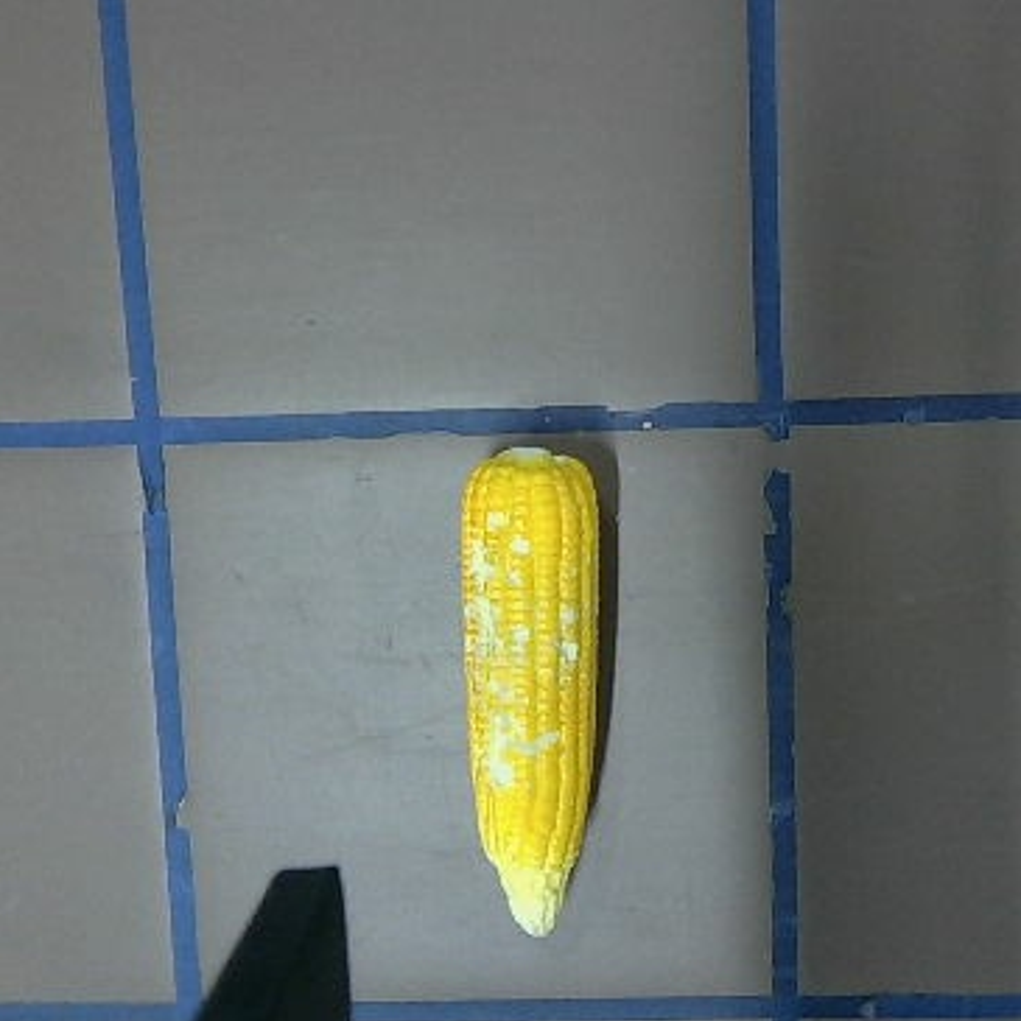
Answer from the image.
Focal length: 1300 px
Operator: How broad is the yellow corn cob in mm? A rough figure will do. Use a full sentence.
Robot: A grasp on the yellow corn cob requires a jaw opening of about 45 mm.
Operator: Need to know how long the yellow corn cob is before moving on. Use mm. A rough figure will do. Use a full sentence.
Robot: A ruler laid along the yellow corn cob would read about 184 mm.
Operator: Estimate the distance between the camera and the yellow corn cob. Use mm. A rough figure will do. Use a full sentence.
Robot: The distance from the camera to the yellow corn cob comes out to 448 mm.
